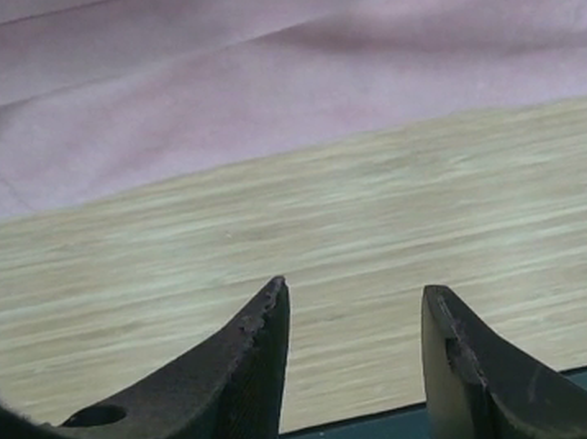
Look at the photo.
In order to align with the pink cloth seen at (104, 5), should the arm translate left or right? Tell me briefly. Left, no doubt.
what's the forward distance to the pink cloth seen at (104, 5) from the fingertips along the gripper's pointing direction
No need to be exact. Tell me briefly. 7 cm along the approach axis.
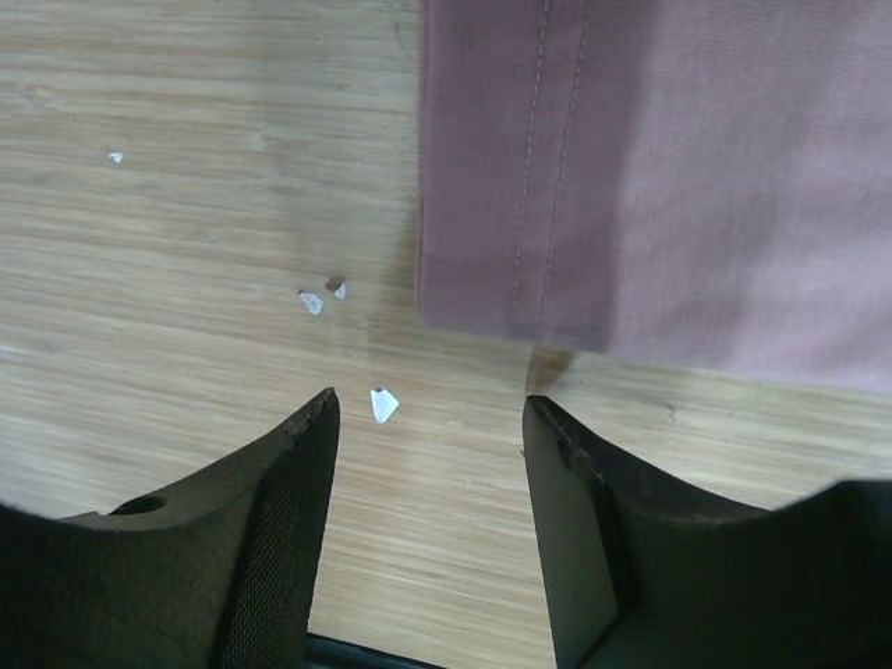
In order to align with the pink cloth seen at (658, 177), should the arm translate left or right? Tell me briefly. Right, no doubt.
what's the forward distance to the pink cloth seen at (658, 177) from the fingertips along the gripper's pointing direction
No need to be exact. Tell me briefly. 1 cm along the approach axis.
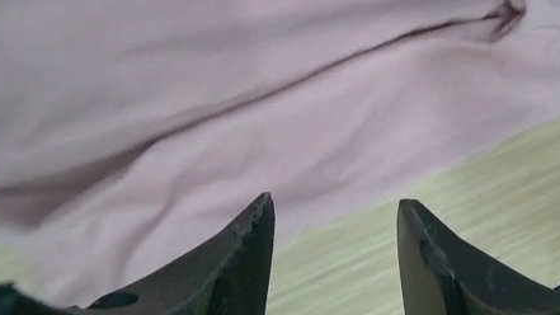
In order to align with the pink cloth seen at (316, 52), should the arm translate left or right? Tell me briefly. Left, no doubt.
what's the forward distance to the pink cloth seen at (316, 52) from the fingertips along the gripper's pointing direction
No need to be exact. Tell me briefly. 19 cm along the approach axis.
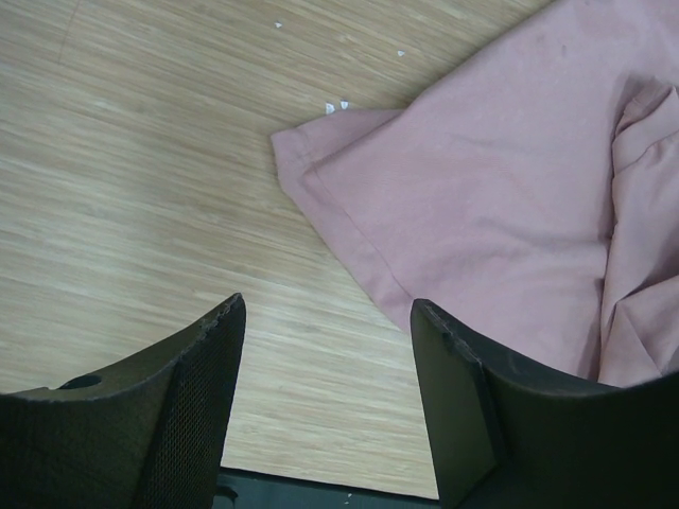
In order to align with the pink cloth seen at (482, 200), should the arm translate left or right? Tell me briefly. Right, no doubt.
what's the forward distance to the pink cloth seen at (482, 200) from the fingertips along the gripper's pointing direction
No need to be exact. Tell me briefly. 14 cm along the approach axis.
